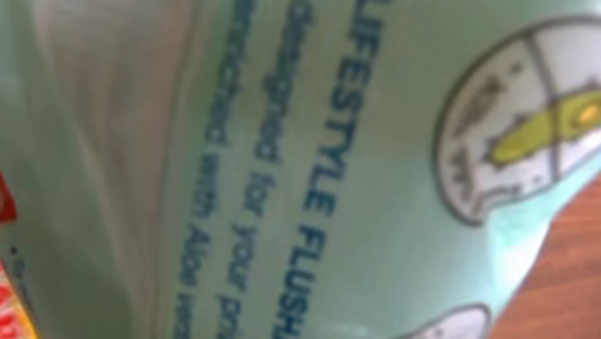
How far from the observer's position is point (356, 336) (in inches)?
2.38

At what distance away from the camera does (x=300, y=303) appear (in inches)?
2.34

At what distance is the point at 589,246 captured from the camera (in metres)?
0.456

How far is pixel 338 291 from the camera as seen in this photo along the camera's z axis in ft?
0.195
